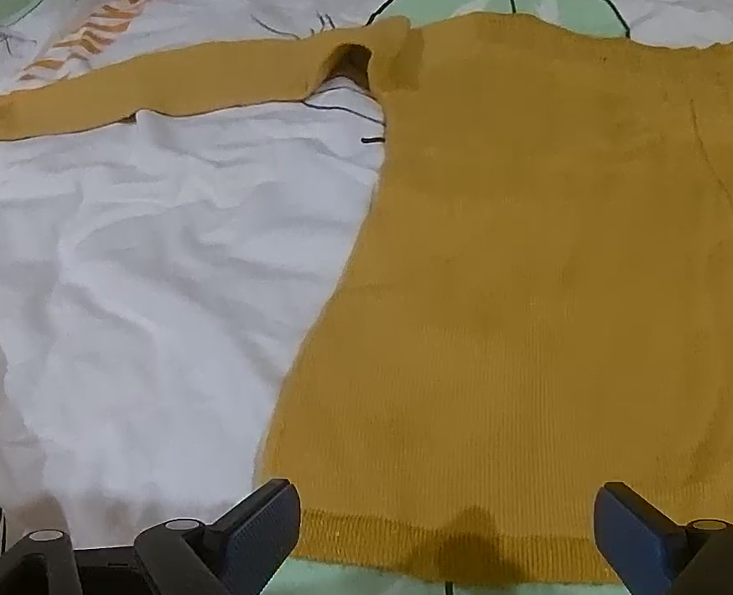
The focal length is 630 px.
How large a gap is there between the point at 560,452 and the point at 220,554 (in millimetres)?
138

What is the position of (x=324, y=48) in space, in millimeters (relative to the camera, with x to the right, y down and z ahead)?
(-34, -185, 437)

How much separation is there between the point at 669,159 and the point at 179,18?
458 millimetres

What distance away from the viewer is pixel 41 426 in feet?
0.766

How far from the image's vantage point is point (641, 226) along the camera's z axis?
0.916 ft

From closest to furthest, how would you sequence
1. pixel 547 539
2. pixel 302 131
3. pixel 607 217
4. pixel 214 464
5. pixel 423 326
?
pixel 547 539
pixel 214 464
pixel 423 326
pixel 607 217
pixel 302 131

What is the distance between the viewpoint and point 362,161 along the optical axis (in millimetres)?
344

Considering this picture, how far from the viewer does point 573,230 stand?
0.921ft

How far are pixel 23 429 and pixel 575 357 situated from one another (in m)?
0.229

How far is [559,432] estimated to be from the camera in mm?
207

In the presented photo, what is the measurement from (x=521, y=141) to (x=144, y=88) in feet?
0.900

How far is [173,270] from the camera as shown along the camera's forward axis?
291mm

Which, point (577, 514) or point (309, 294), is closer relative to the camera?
point (577, 514)

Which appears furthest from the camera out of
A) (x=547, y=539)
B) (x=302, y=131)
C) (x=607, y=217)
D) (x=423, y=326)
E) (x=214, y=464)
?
(x=302, y=131)

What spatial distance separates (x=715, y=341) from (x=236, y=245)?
8.77 inches

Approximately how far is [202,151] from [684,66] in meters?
0.348

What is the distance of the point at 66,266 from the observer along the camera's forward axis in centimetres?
30.3

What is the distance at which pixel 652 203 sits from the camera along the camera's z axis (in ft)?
0.956

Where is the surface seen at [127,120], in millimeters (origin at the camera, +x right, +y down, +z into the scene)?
(-170, -125, 404)

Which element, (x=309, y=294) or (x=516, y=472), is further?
(x=309, y=294)

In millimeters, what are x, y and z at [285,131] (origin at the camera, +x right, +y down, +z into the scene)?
(-51, -102, 372)

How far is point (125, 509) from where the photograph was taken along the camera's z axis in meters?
0.208

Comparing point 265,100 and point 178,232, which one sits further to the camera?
point 265,100
